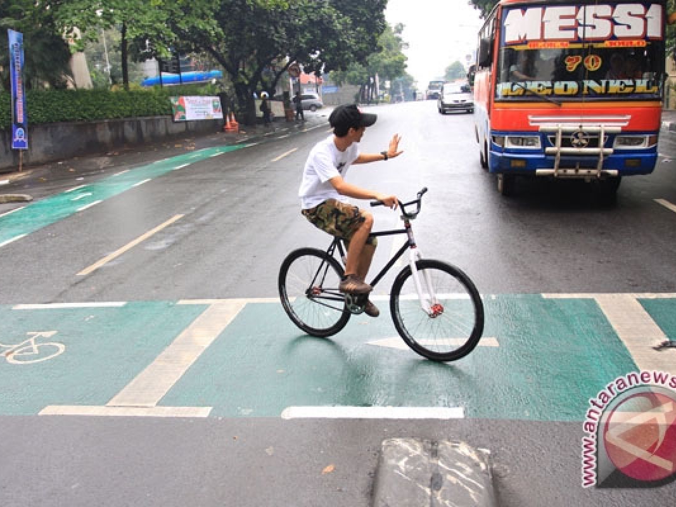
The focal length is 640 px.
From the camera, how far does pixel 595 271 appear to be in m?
6.35

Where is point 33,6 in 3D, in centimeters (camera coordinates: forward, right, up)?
(1912, -901, 731)

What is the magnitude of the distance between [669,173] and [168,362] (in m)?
10.5

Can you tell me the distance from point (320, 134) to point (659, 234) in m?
19.4

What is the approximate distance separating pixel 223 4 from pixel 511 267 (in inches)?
982

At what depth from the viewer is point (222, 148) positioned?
865 inches

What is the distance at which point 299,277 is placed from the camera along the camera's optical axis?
207 inches

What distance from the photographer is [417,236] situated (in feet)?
26.6

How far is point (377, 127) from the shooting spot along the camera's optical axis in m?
26.3

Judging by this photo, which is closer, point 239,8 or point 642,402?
point 642,402

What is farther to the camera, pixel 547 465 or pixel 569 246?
pixel 569 246

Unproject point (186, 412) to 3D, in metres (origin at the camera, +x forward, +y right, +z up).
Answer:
(3.99, -0.94, -0.99)

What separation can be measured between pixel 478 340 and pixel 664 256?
3521 mm

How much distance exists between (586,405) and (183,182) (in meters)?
11.4

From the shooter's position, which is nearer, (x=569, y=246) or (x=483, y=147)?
(x=569, y=246)

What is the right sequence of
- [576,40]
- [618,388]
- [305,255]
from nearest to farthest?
[618,388]
[305,255]
[576,40]

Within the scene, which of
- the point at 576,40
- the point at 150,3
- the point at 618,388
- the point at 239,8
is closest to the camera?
the point at 618,388

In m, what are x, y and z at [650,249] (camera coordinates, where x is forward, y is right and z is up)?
(7.05, 3.43, 0.05)

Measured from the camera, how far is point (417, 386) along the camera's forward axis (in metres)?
4.16

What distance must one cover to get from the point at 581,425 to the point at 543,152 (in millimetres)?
5841

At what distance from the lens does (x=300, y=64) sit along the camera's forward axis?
37359 mm

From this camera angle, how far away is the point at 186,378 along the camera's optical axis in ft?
14.7

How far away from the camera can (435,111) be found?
3650 cm
